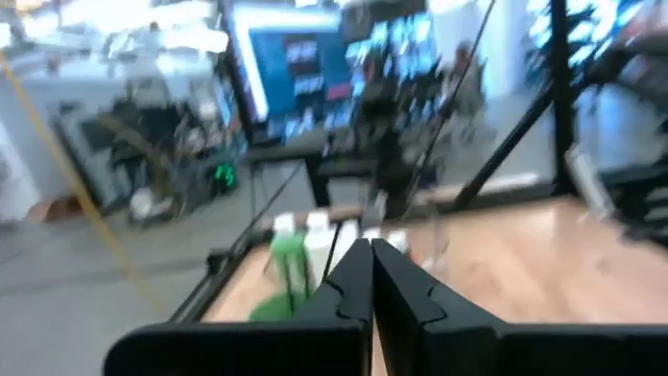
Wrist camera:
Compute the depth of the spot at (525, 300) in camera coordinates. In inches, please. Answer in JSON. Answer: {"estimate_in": 17.9}
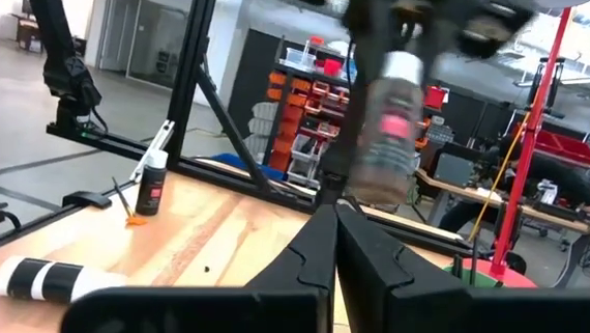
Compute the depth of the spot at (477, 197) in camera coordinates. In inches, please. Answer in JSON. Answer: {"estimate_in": 78.5}
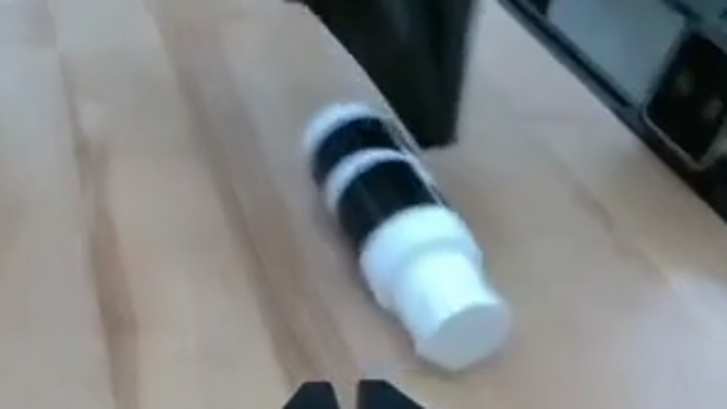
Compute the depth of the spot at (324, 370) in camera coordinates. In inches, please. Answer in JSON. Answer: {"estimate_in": 9.3}
